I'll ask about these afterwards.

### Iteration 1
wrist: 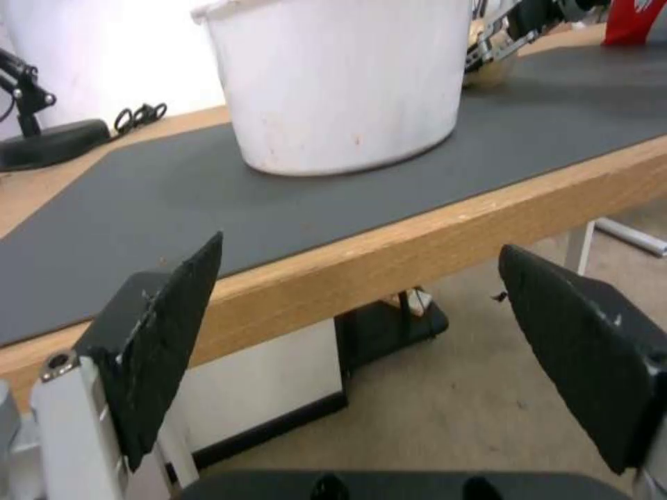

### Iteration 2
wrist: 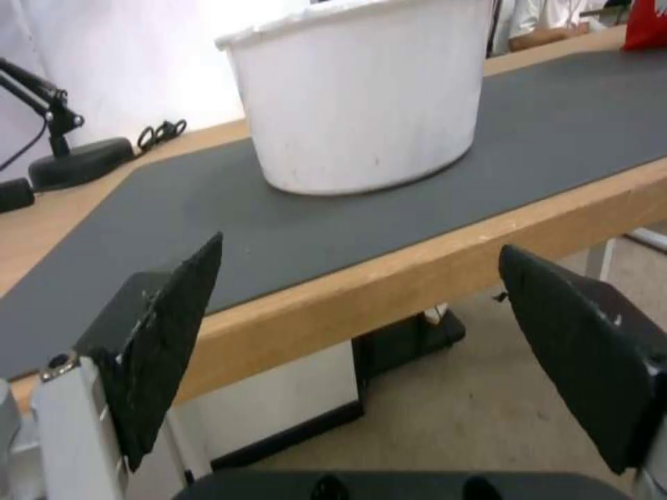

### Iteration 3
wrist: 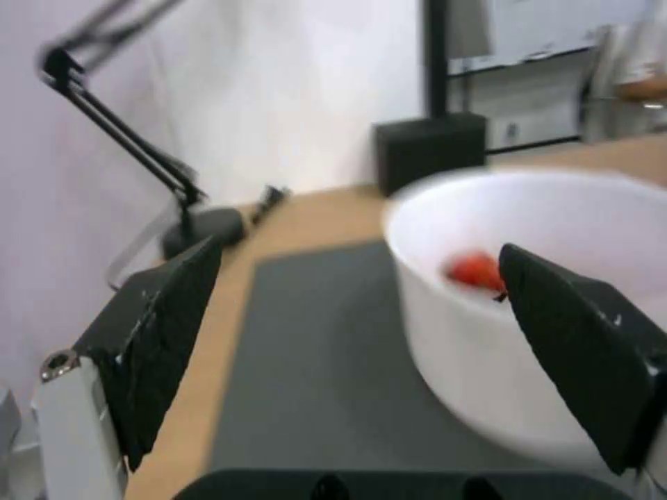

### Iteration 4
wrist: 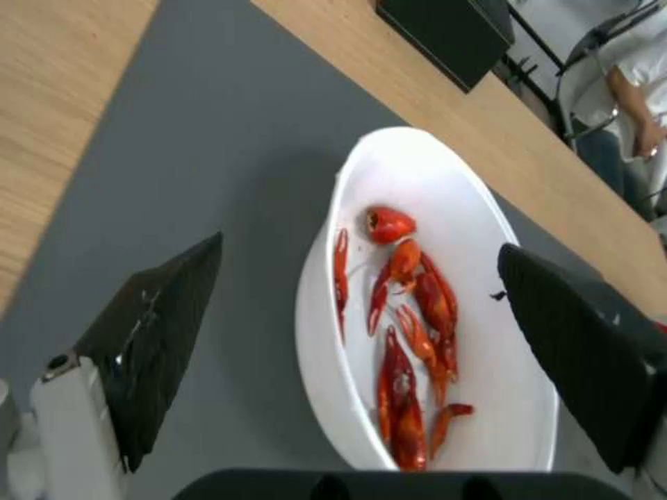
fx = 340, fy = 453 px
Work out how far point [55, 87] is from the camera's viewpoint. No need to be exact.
Around 25 cm
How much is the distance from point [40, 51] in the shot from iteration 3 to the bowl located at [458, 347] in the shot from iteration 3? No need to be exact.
Around 84 cm
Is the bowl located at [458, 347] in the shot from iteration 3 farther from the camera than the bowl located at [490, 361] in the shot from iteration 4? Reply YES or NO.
NO
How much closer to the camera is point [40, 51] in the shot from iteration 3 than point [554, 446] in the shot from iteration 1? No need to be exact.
30 cm
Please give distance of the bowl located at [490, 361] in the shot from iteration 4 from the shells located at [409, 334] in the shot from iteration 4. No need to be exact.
Around 8 cm
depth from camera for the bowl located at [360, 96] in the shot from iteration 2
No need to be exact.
Around 22 cm
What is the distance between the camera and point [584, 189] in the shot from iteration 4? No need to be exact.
Around 75 cm
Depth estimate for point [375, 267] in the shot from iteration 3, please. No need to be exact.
Around 44 cm
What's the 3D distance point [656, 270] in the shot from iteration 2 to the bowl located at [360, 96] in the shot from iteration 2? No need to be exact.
Around 181 cm
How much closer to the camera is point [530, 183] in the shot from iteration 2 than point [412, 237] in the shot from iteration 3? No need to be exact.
11 cm
